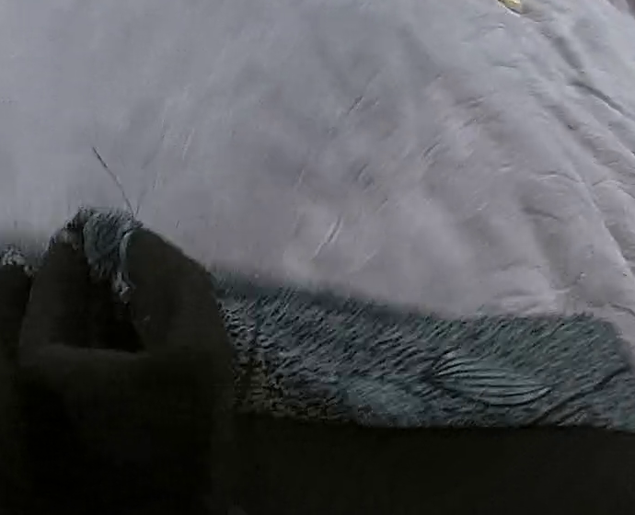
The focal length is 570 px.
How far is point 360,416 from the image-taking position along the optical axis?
7.39 inches

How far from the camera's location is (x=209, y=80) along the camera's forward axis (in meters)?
0.292

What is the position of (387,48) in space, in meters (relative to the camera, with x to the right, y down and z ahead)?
(0.050, -0.133, 0.343)

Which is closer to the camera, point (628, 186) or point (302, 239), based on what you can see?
point (302, 239)

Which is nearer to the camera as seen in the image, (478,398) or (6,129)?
(478,398)

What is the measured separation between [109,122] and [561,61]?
355 millimetres

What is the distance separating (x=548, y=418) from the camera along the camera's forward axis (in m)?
0.205

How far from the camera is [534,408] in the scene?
205 mm

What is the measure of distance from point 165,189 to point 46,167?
57 mm

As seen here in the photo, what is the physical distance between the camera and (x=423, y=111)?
0.306 metres

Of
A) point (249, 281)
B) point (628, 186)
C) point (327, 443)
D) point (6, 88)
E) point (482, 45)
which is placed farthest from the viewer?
point (482, 45)

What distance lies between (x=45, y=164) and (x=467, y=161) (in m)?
0.207

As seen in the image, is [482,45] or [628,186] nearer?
[628,186]

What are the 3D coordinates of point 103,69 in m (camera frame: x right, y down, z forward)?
(-0.111, -0.109, 0.287)

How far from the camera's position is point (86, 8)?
0.332 m

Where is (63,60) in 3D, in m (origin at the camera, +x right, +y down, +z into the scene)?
(-0.135, -0.120, 0.288)

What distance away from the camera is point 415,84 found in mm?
323

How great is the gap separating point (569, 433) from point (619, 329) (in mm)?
69

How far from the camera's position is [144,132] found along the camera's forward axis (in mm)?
257

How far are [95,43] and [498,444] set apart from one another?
296mm

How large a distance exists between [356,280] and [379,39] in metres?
0.198

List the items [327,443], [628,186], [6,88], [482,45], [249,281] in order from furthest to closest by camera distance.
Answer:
[482,45], [628,186], [6,88], [249,281], [327,443]

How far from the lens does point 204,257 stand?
217 millimetres
